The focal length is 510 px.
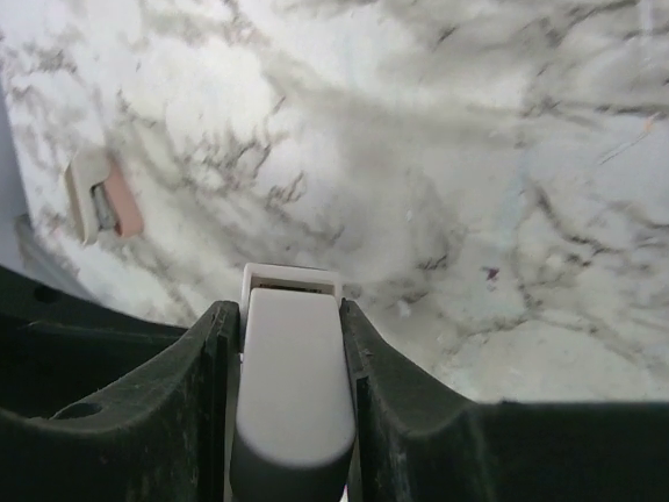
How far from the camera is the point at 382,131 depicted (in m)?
0.197

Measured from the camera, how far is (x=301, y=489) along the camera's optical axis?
0.094m

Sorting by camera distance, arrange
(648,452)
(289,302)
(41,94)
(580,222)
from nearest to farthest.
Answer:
(648,452), (289,302), (580,222), (41,94)

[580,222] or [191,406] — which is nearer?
[191,406]

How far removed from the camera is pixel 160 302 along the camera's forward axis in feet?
1.273

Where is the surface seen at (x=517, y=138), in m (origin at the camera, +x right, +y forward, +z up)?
(0.058, 0.164, 0.036)

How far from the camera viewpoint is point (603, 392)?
6.83 inches

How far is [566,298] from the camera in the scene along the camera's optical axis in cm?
17.1

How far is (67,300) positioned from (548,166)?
17.7 centimetres

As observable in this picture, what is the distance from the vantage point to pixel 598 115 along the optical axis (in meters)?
0.147

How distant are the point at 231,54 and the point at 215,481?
0.198 meters

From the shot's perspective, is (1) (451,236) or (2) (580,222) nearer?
(2) (580,222)

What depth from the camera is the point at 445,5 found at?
0.541 feet

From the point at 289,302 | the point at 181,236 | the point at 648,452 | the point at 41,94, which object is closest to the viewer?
the point at 648,452

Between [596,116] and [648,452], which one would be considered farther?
[596,116]

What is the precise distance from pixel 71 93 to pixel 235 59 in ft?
0.678

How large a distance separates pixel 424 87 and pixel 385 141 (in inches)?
1.06

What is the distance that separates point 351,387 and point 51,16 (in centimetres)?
38.3

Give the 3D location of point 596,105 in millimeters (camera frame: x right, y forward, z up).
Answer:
(74, 146, 41)

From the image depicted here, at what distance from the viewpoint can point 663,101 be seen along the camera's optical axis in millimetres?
135

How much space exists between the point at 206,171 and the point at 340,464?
224mm

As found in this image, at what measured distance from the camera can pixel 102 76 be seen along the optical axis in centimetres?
33.2

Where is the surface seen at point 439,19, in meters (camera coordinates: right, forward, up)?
(0.034, 0.167, 0.077)
